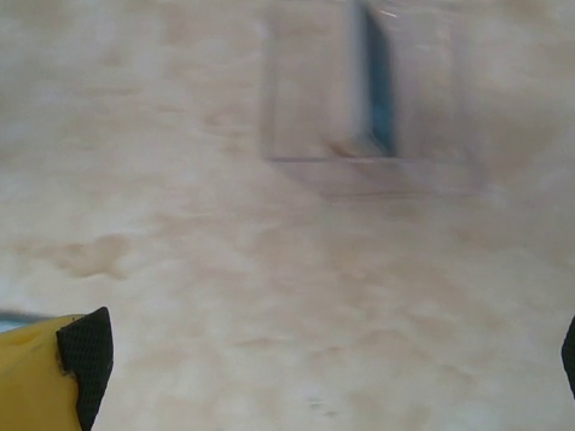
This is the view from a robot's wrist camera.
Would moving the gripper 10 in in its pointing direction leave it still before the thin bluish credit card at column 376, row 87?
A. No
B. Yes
A. No
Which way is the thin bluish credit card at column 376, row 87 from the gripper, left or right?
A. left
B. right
B. right
